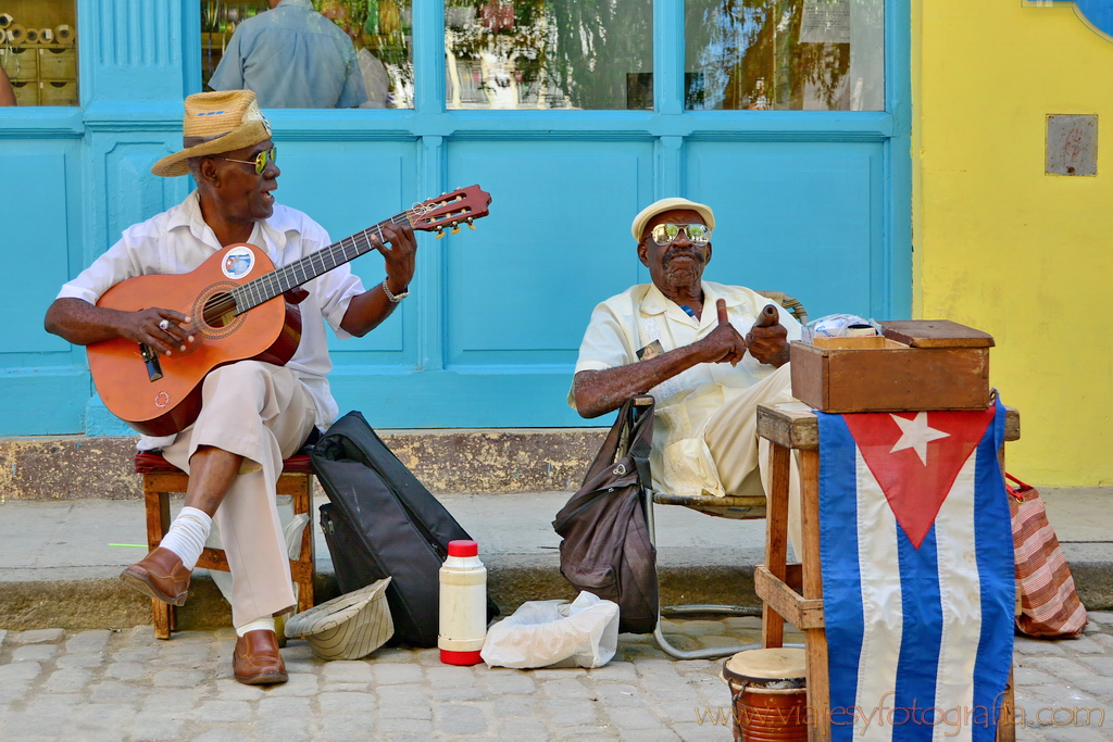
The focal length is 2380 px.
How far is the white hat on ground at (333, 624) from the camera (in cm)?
688.7
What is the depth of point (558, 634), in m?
6.77
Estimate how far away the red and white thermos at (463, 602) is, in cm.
686.7
